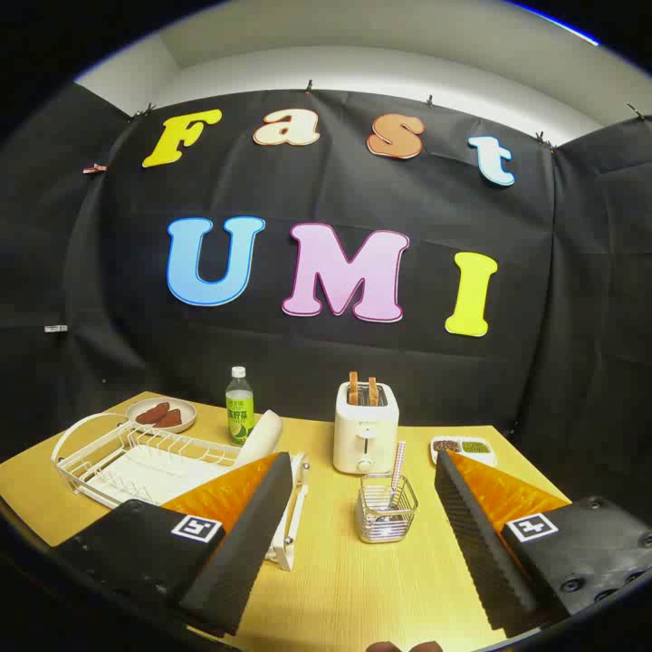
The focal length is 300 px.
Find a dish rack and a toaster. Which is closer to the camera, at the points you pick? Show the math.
Dish rack: at (142, 463), depth: about 39.8 cm
Toaster: at (364, 422), depth: about 51.0 cm
Depths: 39.8 < 51.0
Answer: dish rack
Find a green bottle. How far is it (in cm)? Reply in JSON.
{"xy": [239, 395], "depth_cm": 55.4}
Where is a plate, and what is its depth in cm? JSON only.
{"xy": [142, 406], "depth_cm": 61.3}
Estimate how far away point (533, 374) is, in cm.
100.2
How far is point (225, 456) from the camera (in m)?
0.51
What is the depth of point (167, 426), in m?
0.55
